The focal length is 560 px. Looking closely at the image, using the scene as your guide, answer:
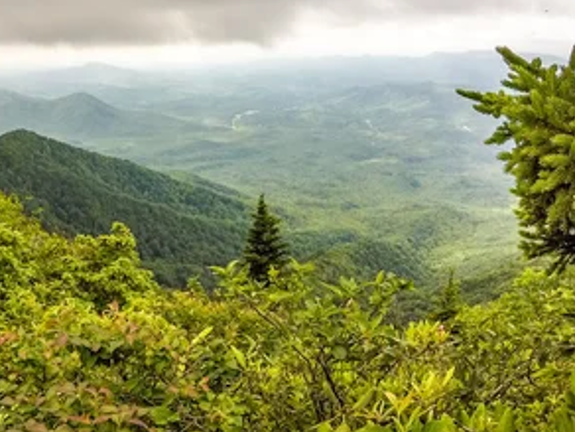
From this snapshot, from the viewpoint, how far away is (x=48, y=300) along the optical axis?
11.9 meters

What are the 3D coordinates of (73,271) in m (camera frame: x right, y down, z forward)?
(-5.39, 1.39, 13.68)

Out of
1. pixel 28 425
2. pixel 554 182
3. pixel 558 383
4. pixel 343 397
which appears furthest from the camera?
pixel 558 383

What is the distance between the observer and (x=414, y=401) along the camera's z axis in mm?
3775

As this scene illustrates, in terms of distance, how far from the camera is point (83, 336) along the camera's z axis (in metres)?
4.21

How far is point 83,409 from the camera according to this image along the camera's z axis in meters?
3.53

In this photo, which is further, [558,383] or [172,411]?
[558,383]

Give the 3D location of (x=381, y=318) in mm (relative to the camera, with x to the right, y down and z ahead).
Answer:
(695, 797, 5086)

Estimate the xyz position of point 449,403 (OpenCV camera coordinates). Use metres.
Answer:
(1.06, 1.26, 4.55)

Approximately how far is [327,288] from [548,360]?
339 cm

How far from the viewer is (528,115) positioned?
3709 millimetres

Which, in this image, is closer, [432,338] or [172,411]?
[172,411]

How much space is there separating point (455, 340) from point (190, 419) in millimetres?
3652

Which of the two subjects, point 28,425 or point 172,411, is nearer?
point 28,425

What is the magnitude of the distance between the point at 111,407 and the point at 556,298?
19.1ft

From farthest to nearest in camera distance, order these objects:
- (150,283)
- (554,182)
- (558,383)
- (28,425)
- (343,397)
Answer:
(150,283) > (558,383) > (343,397) > (554,182) > (28,425)

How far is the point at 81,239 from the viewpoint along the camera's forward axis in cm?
1629

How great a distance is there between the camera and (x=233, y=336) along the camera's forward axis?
7.09 m

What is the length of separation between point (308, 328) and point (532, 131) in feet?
8.80

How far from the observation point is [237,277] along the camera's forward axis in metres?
5.86

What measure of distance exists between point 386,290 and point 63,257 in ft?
36.7

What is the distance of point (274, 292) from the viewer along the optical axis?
704 cm

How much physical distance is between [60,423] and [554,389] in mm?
5735
